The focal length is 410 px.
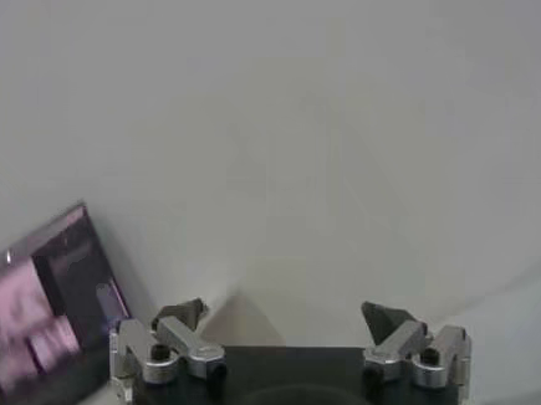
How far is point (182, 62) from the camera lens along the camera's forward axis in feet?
2.240

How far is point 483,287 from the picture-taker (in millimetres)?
612

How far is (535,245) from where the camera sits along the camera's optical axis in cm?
59.7

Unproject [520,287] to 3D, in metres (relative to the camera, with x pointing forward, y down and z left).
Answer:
(0.575, 0.120, -0.354)

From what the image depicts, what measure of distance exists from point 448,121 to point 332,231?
23.9 cm

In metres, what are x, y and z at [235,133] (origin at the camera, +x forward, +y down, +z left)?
(0.673, -0.113, 0.057)

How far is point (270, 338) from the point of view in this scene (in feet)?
2.231

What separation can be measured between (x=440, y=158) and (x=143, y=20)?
533 mm

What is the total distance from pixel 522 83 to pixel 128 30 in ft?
2.055

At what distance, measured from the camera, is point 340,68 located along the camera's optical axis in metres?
0.635

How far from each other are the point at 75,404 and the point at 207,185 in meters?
0.375

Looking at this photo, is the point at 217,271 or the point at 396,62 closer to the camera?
the point at 396,62

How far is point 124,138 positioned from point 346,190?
15.33 inches

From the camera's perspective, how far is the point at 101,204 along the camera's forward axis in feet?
2.387

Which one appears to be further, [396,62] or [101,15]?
[101,15]

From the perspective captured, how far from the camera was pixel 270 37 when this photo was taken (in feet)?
2.141

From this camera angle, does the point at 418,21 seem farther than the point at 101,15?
No

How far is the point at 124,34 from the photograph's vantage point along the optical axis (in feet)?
2.290

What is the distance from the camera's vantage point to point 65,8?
2.351 ft

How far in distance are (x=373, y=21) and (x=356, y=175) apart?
23.4 centimetres

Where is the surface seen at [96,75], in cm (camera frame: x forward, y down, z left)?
(71.3, -22.2, 30.5)
